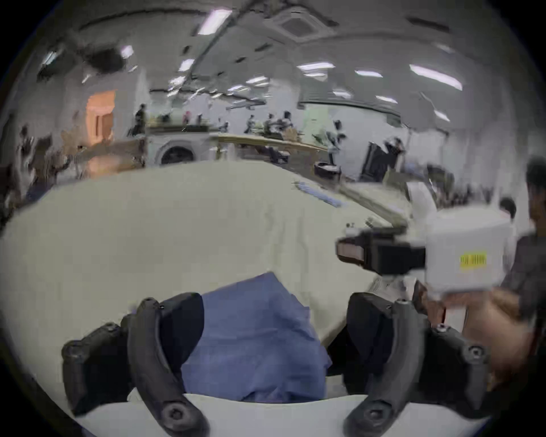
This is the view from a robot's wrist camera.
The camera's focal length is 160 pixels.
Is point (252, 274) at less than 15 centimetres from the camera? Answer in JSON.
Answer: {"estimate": false}
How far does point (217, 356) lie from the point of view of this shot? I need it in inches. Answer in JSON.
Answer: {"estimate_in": 5.7}
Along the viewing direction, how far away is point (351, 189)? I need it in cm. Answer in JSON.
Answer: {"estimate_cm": 155.5}
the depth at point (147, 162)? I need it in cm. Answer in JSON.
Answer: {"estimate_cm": 103.1}
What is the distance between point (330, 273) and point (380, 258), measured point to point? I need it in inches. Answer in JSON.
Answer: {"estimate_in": 6.7}
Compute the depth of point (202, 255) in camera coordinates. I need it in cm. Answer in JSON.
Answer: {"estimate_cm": 29.9}
